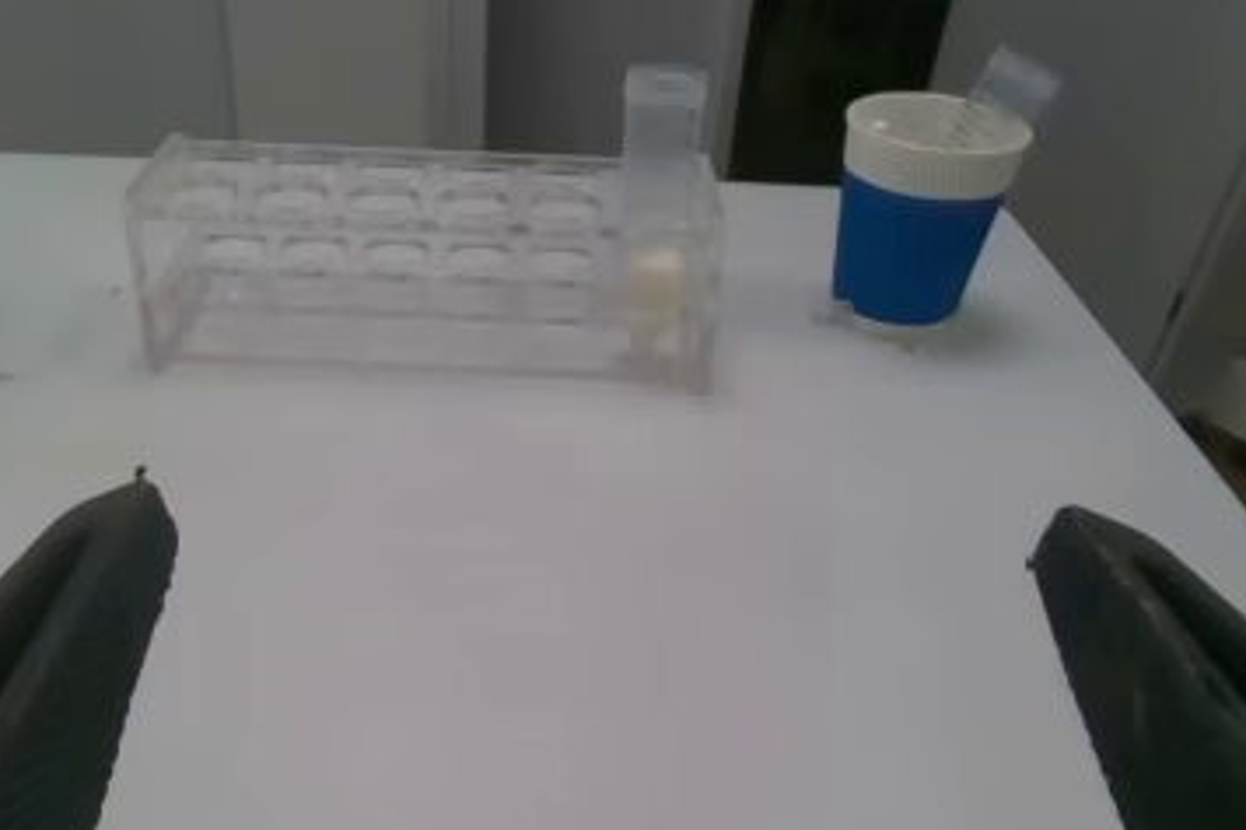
1. What gripper opening do I need for the blue-banded paper cup (centimetres)? A rough figure will do.
6 cm.
2. What is the depth value of the blue-banded paper cup (centimetres)? A rough figure will do.
46 cm.
3. From end to end, how long is the blue-banded paper cup (centimetres)? A rough figure will do.
10 cm.
